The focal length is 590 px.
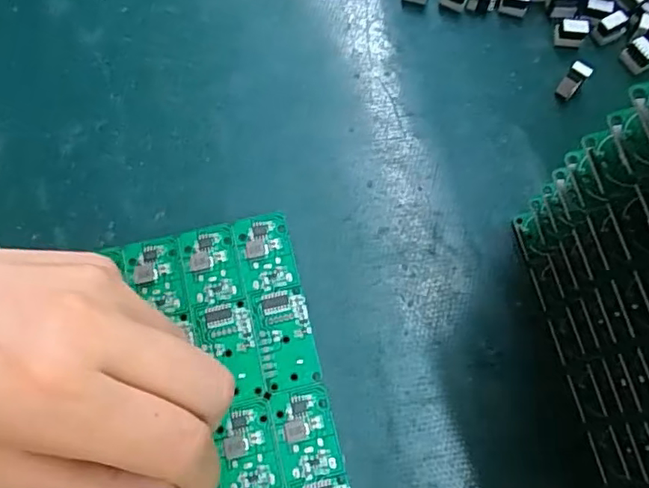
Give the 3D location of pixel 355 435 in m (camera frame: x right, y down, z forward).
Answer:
(0.012, 0.071, 0.221)

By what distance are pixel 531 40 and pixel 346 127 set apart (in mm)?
100

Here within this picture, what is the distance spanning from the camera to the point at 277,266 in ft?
0.752

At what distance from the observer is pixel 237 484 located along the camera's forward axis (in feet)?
0.666

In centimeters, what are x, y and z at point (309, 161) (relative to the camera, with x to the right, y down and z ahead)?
(-0.7, -3.6, 26.0)

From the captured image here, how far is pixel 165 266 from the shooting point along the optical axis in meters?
0.229

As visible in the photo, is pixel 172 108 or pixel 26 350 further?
pixel 172 108

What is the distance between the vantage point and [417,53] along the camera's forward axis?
0.279 meters

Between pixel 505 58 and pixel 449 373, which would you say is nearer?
pixel 449 373

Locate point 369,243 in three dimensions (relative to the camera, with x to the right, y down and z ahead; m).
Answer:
(0.019, 0.000, 0.247)

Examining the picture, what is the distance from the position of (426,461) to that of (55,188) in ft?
0.613

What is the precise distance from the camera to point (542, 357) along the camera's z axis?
9.01 inches

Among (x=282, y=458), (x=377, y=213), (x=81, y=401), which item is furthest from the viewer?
(x=377, y=213)

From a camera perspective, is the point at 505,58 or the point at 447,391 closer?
the point at 447,391

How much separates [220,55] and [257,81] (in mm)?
22

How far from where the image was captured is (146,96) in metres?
0.269

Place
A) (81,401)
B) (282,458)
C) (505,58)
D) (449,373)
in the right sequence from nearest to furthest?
1. (81,401)
2. (282,458)
3. (449,373)
4. (505,58)

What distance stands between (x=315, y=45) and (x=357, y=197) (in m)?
0.081

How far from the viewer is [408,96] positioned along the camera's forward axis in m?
0.270

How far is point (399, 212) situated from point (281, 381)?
8.7 centimetres

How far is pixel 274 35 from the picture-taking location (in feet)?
0.927

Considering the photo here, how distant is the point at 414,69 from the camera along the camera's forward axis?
276 mm

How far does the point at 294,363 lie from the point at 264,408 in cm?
1.9
